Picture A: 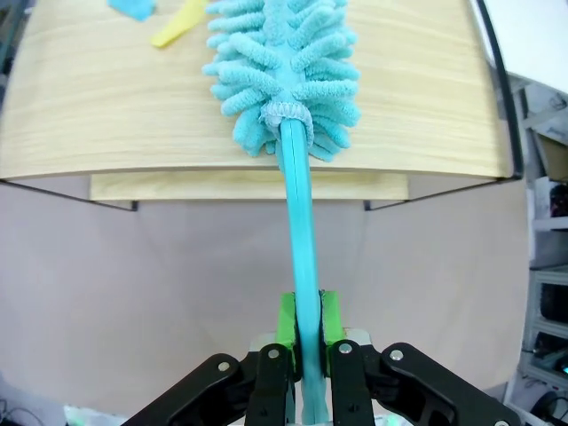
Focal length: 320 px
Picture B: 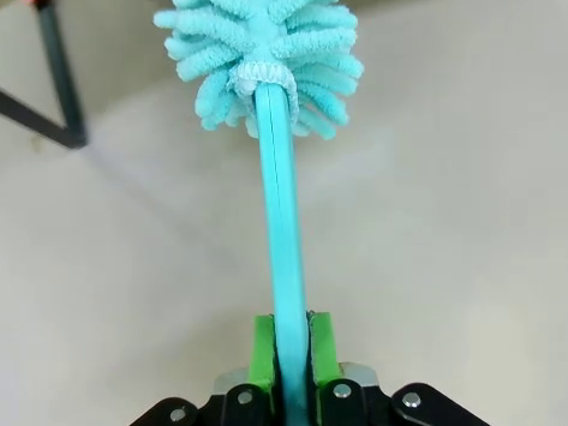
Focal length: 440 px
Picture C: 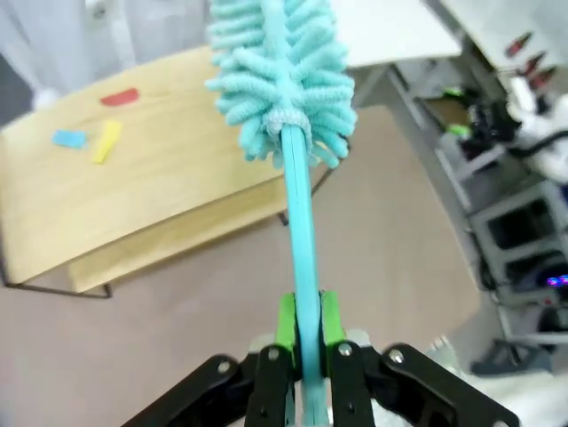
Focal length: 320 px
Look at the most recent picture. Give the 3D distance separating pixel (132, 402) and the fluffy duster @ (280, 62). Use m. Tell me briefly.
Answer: About 0.655 m.
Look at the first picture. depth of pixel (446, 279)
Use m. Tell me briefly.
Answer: About 0.552 m from the camera.
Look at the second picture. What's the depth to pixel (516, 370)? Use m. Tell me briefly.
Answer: About 0.257 m from the camera.
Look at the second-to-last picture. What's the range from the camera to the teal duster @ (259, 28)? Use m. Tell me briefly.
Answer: 0.130 m from the camera.
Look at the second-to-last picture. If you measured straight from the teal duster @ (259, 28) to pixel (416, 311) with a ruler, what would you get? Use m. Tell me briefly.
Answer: About 0.194 m apart.
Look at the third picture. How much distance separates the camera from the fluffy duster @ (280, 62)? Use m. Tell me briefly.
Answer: 0.129 m from the camera.
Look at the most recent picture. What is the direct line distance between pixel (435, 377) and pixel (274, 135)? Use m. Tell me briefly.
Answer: ~0.111 m
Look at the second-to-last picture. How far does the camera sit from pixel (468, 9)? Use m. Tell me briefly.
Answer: It's 0.269 m away.
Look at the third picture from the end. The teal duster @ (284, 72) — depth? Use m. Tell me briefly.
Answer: Depth: 0.130 m.
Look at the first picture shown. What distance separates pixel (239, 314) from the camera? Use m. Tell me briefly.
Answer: I'd estimate 0.515 m.
